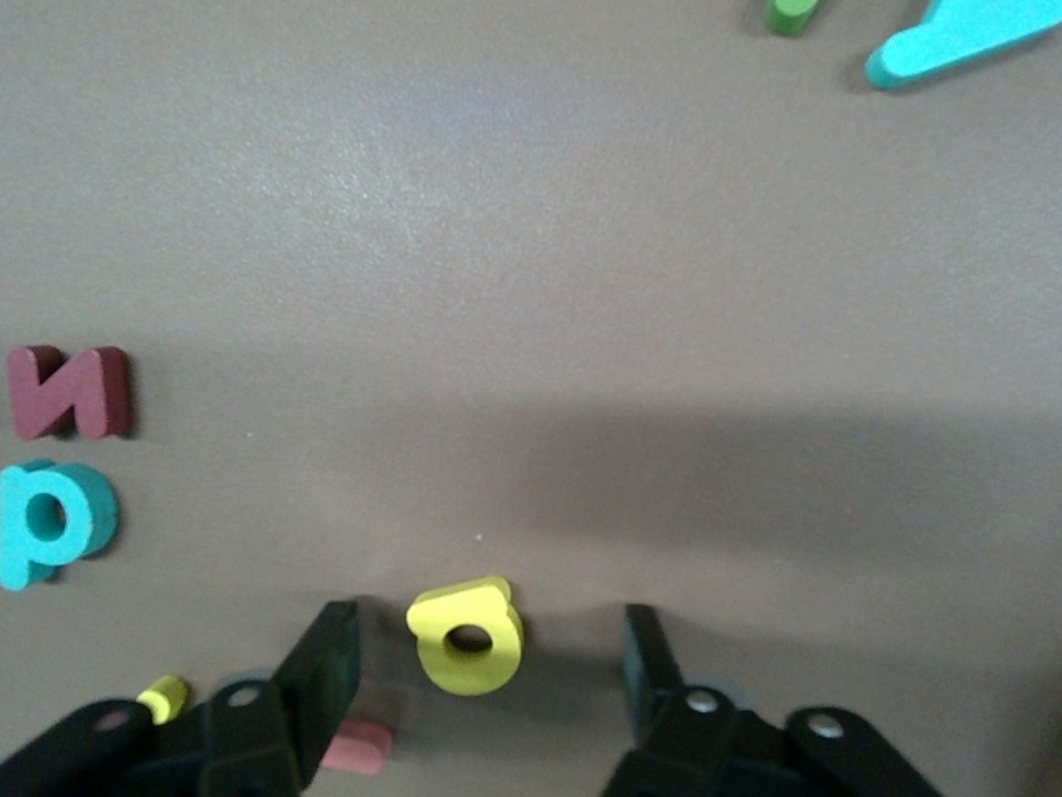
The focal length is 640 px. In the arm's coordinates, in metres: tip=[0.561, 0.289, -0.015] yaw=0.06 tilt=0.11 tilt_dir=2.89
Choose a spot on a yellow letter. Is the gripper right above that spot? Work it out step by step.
Yellow letter: pixel (470, 636)
Going straight down, the gripper lands at: (492, 635)
Error right in the image: about -0.004 m
Error up in the image: about 0.003 m
Image right, in the arm's axes = (cos(yaw), sin(yaw)) = (cos(0.06), sin(0.06)) = (0.998, 0.060)
Image up, in the arm's axes = (-sin(yaw), cos(yaw)) = (-0.060, 0.998)
Move = error right * image right + error up * image up = -0.004 * (0.998, 0.060) + 0.003 * (-0.060, 0.998) = (-0.004, 0.003) m
New position = tip + move = (0.561, 0.289) + (-0.004, 0.003) = (0.557, 0.292) m
Distance to move = sqrt((-0.004)^2 + 0.003^2) = 0.005 m
Lined up (within 0.02 m)? 0.005 < 0.02, so yes
